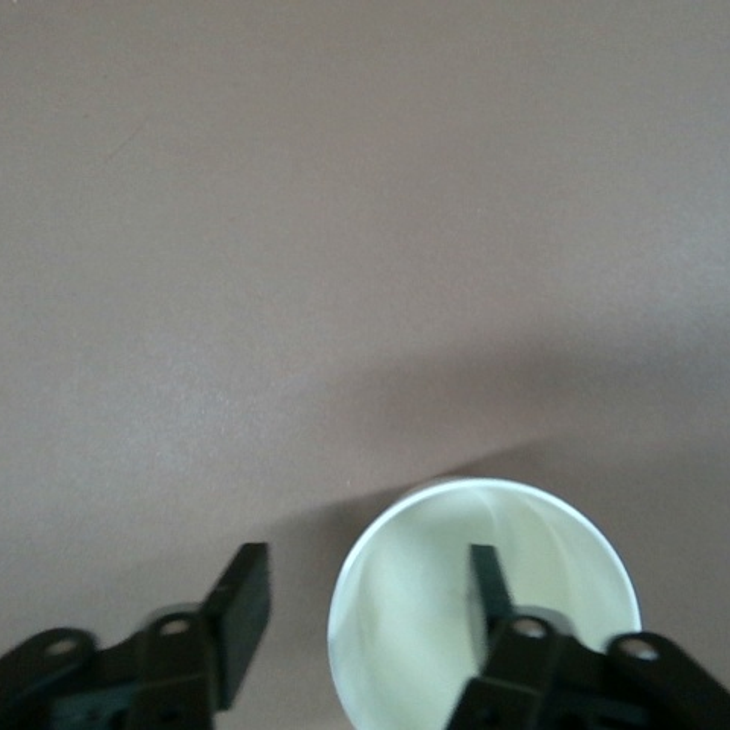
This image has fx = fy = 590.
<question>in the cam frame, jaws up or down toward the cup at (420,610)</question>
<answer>Down.</answer>
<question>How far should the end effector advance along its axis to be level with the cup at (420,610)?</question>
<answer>About 4 cm.</answer>
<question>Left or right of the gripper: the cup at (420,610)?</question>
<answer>Right.</answer>
